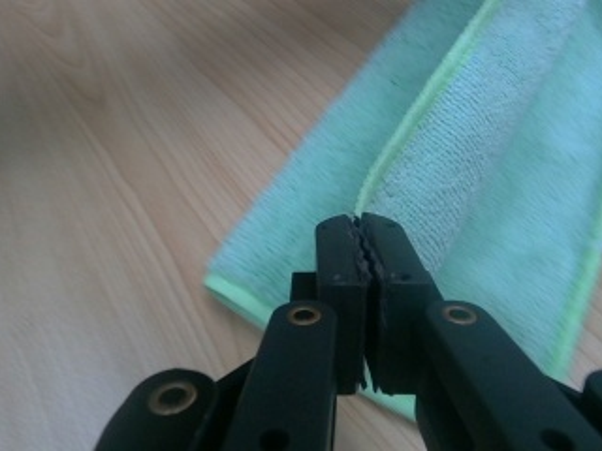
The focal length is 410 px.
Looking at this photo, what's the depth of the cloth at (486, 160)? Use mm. 168 millimetres.
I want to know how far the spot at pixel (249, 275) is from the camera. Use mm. 162 millimetres.
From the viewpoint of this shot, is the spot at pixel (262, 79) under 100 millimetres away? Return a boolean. False
